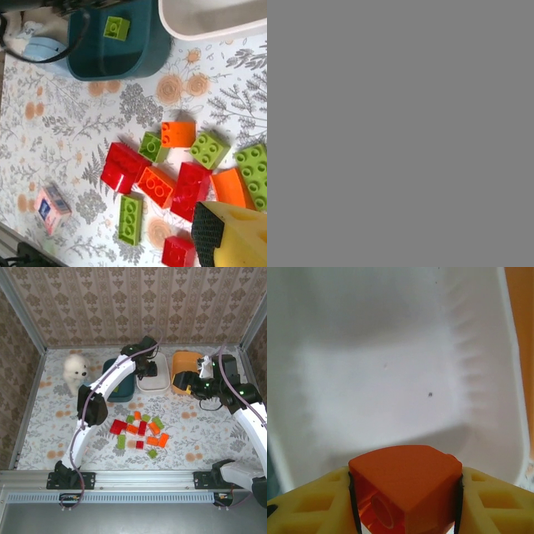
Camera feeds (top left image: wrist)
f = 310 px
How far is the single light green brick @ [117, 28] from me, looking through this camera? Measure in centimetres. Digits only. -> 47.3
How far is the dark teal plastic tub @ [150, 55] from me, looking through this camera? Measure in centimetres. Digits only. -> 38.3
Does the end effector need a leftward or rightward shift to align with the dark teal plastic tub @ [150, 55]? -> right
